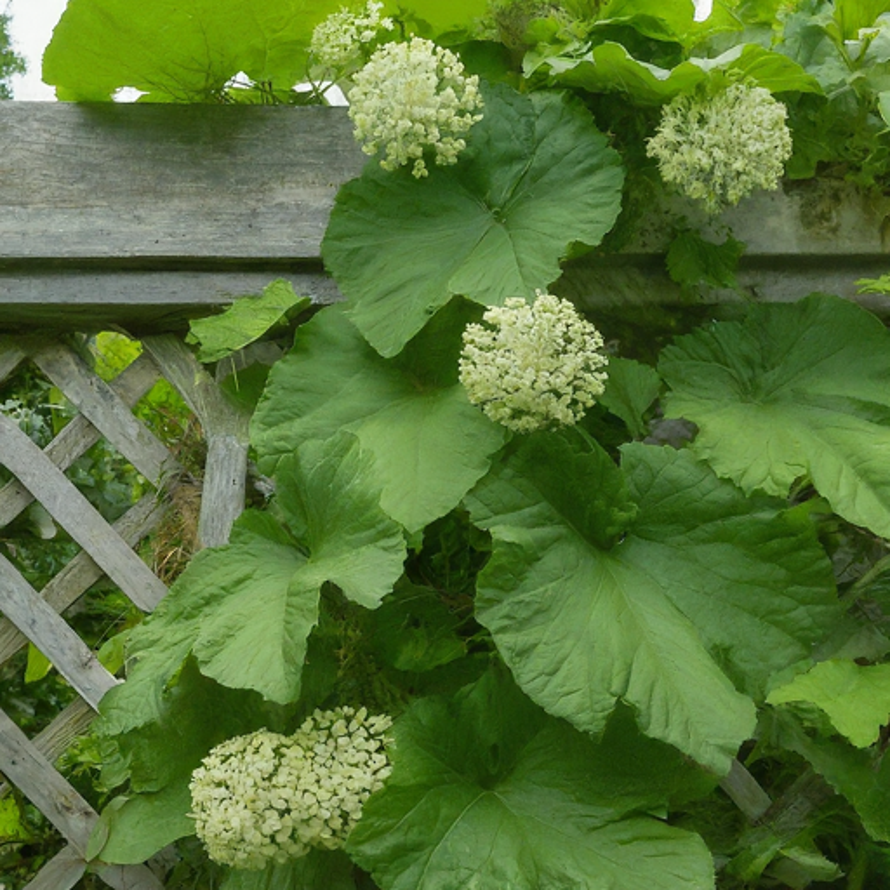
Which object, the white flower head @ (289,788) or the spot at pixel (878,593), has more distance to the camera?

the spot at pixel (878,593)

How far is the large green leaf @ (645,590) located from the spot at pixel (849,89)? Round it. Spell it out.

forty-nine centimetres

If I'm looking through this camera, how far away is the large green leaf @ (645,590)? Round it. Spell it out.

one hundred thirteen centimetres

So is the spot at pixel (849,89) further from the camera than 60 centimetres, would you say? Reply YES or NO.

YES

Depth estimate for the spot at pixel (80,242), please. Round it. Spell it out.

one hundred twenty-four centimetres

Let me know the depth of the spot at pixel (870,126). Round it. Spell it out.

one hundred thirty-two centimetres

